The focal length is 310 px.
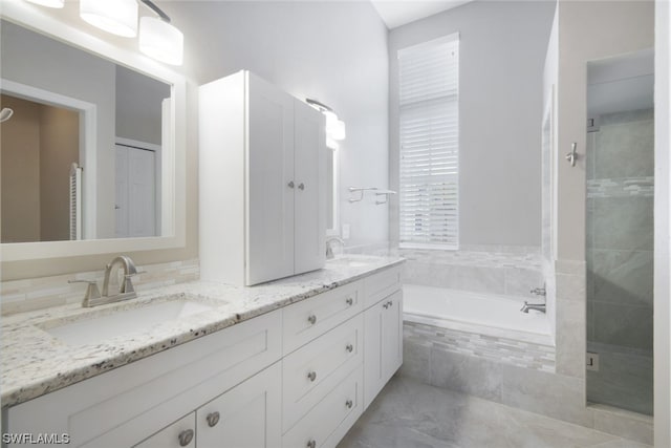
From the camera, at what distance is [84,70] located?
43.1 inches

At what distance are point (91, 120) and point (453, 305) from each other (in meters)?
2.93

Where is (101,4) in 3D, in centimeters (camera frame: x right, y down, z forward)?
(-77, -72, 102)

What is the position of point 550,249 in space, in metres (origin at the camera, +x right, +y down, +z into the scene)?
(1.52, 0.18, 2.19)

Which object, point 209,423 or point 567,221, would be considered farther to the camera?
point 567,221

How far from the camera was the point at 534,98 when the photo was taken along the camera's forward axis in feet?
9.09

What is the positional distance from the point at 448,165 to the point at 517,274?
1.24 meters

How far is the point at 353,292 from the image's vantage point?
159 cm

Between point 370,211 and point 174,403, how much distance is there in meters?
2.46

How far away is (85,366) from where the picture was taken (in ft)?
1.97

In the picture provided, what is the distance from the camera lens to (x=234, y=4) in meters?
1.62

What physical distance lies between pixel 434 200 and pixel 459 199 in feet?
0.84

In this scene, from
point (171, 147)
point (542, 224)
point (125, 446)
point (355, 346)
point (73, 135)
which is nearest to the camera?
point (125, 446)

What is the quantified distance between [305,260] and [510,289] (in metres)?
2.13

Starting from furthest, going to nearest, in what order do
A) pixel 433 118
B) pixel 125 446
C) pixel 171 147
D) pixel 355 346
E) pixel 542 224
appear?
1. pixel 433 118
2. pixel 542 224
3. pixel 355 346
4. pixel 171 147
5. pixel 125 446

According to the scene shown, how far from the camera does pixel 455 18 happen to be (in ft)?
10.3

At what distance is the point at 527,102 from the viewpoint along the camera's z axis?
2.80 m

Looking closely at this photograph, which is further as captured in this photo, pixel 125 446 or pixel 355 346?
pixel 355 346

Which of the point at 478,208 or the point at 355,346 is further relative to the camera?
the point at 478,208

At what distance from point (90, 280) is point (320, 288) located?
814 mm

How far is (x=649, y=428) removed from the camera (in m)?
1.59

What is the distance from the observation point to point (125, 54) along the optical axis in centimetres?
119

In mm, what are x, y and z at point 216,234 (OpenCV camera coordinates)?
(-543, 48, 1412)
